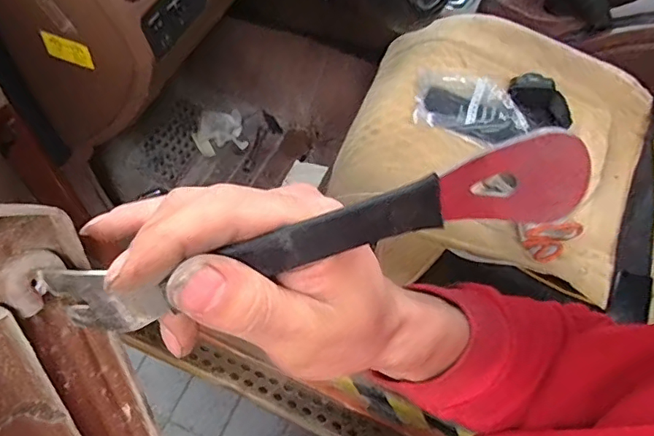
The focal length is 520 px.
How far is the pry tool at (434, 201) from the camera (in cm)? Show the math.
Opposite edges: (66, 313), (589, 165)
Real span across the line of sight ≈ 19.2 cm
Span in the image = √((589 - 66)² + (313 - 165)²) = 544 px
Distance from the camera = focal length × real span / span in the image = 520 × 19.2 / 544 = 18.4 cm
